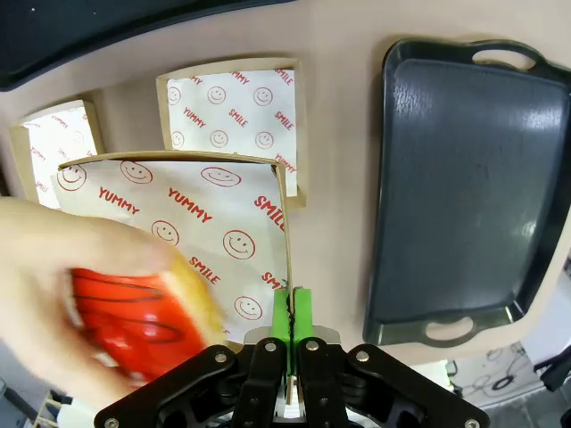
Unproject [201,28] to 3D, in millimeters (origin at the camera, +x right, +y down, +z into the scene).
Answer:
(-82, -177, 254)

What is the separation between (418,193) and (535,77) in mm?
203

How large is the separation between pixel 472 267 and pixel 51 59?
0.58 metres

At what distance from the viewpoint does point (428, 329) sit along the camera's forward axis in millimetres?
442

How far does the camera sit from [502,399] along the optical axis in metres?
2.34

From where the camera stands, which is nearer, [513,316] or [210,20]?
[210,20]

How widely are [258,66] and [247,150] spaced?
3.26 inches

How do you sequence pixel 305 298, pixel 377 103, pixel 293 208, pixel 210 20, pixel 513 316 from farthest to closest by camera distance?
1. pixel 513 316
2. pixel 293 208
3. pixel 377 103
4. pixel 210 20
5. pixel 305 298

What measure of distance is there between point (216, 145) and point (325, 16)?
16.2 cm

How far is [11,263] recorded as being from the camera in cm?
9.8

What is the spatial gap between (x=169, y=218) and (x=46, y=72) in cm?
29.7

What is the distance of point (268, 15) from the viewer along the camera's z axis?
250mm

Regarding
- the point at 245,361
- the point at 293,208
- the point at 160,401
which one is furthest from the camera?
the point at 293,208

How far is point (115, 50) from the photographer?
258 millimetres

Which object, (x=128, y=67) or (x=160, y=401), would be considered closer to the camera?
(x=160, y=401)

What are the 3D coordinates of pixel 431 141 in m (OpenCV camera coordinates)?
(0.145, -0.083, 0.305)

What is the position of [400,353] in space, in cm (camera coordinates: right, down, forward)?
(17.9, 21.5, 47.6)

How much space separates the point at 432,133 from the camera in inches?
11.85

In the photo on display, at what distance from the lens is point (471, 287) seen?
40.6cm

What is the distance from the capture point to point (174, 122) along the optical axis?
0.29 m

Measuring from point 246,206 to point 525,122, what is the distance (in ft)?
1.13

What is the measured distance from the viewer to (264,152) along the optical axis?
0.31 metres

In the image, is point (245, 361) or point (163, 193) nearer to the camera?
point (245, 361)
